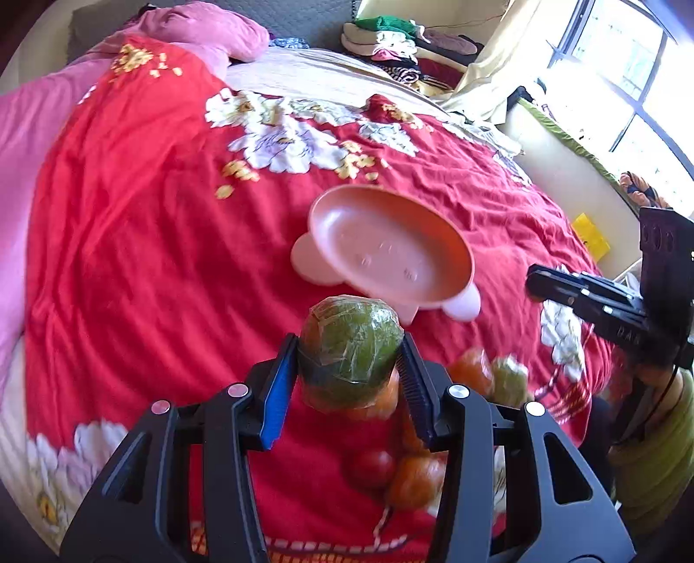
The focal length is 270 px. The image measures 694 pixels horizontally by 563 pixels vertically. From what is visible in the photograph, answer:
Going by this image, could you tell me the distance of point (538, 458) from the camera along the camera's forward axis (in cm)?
4.2

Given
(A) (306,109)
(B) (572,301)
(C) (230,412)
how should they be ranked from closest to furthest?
(C) (230,412)
(B) (572,301)
(A) (306,109)

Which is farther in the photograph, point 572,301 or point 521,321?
point 521,321

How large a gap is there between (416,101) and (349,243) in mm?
810

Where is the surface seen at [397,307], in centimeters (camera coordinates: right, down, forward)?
(3.7, 2.2, 19.0)

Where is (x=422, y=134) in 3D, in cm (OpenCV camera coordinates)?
(14.5, -27.5, 44.6)

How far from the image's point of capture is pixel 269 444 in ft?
0.213

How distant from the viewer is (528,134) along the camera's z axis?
4.501ft

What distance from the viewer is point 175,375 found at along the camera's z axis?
128 mm

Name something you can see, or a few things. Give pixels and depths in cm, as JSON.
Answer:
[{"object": "pink dish", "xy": [382, 247], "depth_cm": 25.1}, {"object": "plastic-wrapped green fruit", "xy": [349, 347], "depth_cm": 9.7}]

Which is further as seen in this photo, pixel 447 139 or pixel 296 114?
pixel 447 139

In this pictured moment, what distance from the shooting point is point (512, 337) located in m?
0.221

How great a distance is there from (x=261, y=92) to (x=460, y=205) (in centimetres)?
49.6

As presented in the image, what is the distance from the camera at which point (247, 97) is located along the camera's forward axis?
0.377 m

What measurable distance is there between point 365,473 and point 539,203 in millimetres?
574

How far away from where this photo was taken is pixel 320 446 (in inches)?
5.40

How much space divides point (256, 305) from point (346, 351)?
10.3cm

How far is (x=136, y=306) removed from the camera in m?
0.147
